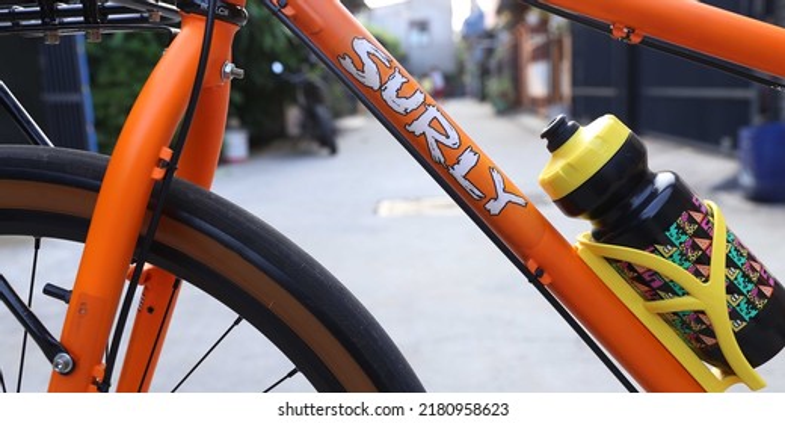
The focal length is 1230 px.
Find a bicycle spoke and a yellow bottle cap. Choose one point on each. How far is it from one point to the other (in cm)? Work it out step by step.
Bicycle spoke: at (29, 305), depth ≈ 77.2 cm
Yellow bottle cap: at (580, 153), depth ≈ 78.4 cm
Offset in the image plane ≈ 36.1 cm
Depth offset = 78.4 - 77.2 = 1.2 cm
Total distance = √(offset in the image plane² + depth offset²) = √(36.1² + 1.2²) = 36.1 cm
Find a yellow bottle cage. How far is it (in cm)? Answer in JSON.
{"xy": [687, 302], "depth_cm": 78.4}
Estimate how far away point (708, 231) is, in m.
0.80
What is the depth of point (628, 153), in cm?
79.2
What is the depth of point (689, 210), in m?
0.80
